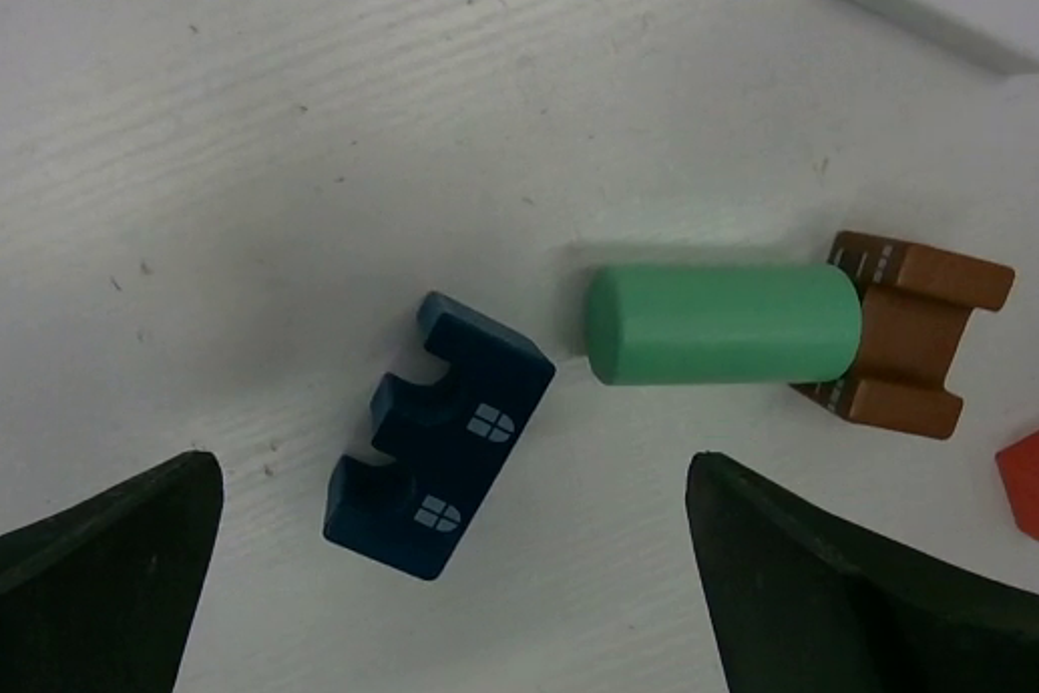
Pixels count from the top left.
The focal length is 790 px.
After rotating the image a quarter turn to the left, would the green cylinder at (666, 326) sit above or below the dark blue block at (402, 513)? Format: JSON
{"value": "above"}
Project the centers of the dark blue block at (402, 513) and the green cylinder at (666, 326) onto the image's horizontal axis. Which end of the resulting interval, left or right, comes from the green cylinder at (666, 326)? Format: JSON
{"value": "right"}
